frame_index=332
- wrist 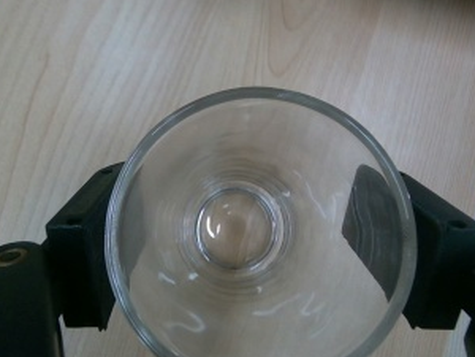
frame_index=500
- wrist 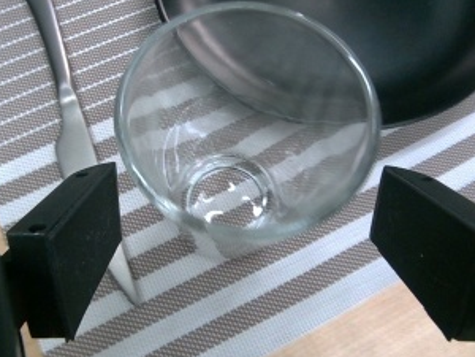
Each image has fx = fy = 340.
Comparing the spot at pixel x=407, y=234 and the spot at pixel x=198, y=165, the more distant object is the spot at pixel x=198, y=165.
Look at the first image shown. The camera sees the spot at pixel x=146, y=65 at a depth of 193 mm.
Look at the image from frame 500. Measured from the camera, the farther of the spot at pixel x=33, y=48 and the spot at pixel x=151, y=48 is the spot at pixel x=33, y=48.
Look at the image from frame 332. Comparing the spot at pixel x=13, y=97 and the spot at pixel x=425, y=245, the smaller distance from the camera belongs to the spot at pixel x=425, y=245.
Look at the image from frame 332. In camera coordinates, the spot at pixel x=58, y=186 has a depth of 182 mm.
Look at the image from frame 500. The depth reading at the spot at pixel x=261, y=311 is 173 mm.
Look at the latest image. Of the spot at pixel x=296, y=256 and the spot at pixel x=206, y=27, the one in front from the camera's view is the spot at pixel x=206, y=27.
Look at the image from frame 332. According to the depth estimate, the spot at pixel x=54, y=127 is 186 mm from the camera.
